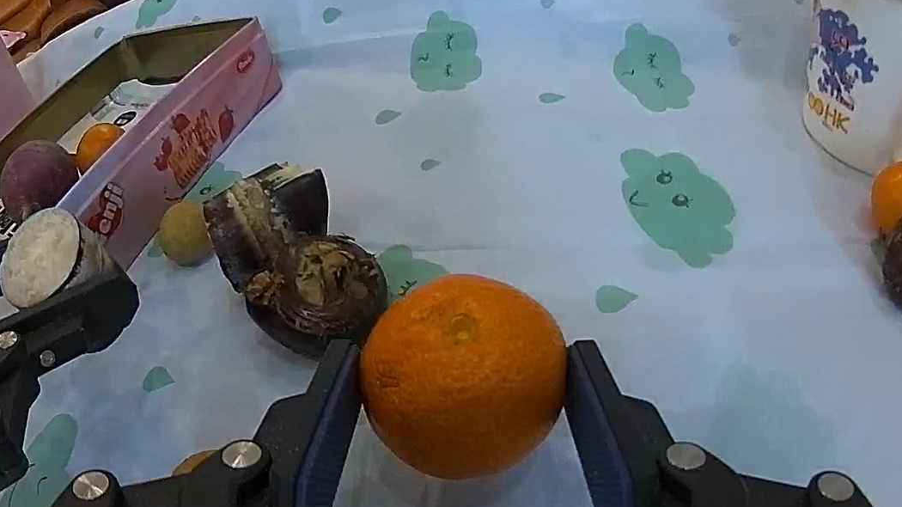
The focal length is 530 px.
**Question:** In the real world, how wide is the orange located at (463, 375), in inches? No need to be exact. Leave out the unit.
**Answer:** 2

